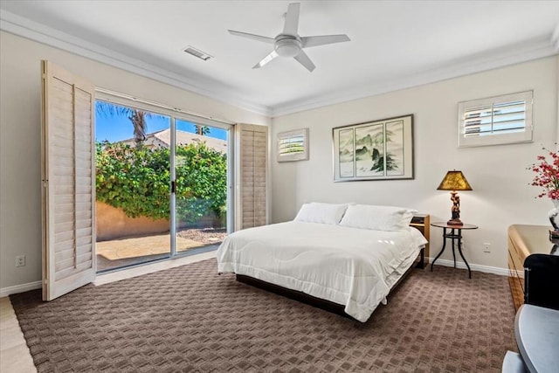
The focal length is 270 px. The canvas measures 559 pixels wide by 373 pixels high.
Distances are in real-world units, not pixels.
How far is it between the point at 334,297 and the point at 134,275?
257 centimetres

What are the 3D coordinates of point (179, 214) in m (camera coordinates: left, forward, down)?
(1.61, 4.27, 0.45)

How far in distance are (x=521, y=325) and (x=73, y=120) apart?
12.4 feet

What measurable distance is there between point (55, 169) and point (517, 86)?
17.5ft

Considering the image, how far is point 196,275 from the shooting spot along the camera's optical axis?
3.38 m

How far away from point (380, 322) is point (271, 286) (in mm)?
1119

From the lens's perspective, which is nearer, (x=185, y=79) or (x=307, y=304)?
(x=307, y=304)

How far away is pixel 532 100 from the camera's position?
317 centimetres

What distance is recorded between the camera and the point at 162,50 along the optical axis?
331 cm

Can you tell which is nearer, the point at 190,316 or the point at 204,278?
the point at 190,316

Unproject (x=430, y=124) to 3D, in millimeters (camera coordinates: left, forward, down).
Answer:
(-2194, 3865, -903)

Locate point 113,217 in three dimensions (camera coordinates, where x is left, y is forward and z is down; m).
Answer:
(2.44, 3.91, 0.46)

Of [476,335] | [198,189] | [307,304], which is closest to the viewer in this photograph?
[476,335]

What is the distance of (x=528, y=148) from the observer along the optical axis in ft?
10.5

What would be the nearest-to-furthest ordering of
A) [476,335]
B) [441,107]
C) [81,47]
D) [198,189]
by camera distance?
1. [476,335]
2. [81,47]
3. [441,107]
4. [198,189]

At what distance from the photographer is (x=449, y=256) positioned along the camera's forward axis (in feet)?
12.3

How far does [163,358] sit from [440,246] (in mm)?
3688

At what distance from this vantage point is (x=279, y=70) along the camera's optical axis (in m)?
3.84

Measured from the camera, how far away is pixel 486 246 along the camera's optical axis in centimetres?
347

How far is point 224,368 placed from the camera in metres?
1.67

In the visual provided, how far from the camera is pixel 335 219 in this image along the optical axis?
3896 millimetres

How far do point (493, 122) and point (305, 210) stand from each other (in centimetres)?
276
